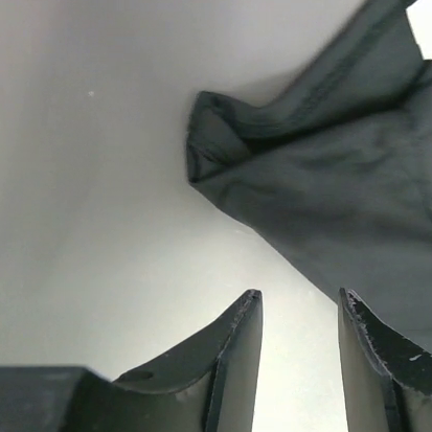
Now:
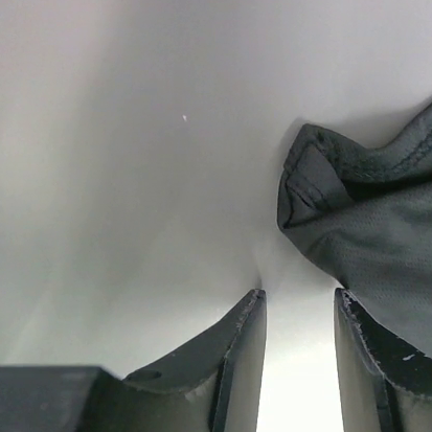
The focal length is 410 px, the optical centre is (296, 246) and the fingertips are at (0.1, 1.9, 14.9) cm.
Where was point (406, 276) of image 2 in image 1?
[310, 218]
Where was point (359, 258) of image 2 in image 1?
[264, 205]
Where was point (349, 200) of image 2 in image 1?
[247, 153]
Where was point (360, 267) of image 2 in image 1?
[266, 212]
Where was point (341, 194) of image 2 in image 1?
[240, 148]
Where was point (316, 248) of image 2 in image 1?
[225, 198]
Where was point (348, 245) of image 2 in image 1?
[253, 193]
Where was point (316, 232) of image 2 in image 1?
[222, 184]
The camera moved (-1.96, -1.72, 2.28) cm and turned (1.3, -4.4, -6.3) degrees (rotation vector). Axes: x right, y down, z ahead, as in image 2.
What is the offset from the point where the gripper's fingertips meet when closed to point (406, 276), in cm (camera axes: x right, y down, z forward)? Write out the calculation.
In image 1: (310, 218)
Lens distortion: small
Without the rotation = (310, 218) rotated by (-1.3, 4.4, 6.3) degrees = (344, 231)
Disparity in x = 344 - 406 = -62 px
Pixels from centre = 344 - 296 = 48 px
Depth = (focal length × move right - pixels from centre × move ahead) / disparity = (410 × (-1.96) - 48 × 2.28) / (-62) = (-803.6 - 109.44) / (-62) = -913.04 / (-62) = 14.7 cm
Right of the camera = (x - centre x) × depth / focal length = (406 - 296) × 14.7 / 410 = 3.9 cm
Down from the camera = (y - centre y) × depth / focal length = (276 - 246) × 14.7 / 410 = 1.1 cm
Offset = (right, down, depth) - fingertips = (3.9, 1.1, 14.7) - (0.1, 1.9, 14.9) = (3.8, -0.8, -0.2) cm
Is that point where the fingertips would close? maybe
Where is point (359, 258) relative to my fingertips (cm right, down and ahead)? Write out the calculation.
In image 1: (264, 205)
Lens distortion: small
Without the rotation = (264, 205) rotated by (-1.3, 4.4, 6.3) degrees = (300, 213)
Disparity in x = 300 - 359 = -59 px
Pixels from centre = 300 - 296 = 4 px
Depth = (focal length × move right - pixels from centre × move ahead) / disparity = (410 × (-1.96) - 4 × 2.28) / (-59) = (-803.6 - 9.12) / (-59) = -812.72 / (-59) = 13.8 cm
Right of the camera = (x - centre x) × depth / focal length = (359 - 296) × 13.8 / 410 = 2.1 cm
Down from the camera = (y - centre y) × depth / focal length = (258 - 246) × 13.8 / 410 = 0.4 cm
Offset = (right, down, depth) - fingertips = (2.1, 0.4, 13.8) - (0.1, 1.9, 14.9) = (2.0, -1.5, -1.1) cm
Is that point where the fingertips would close? maybe
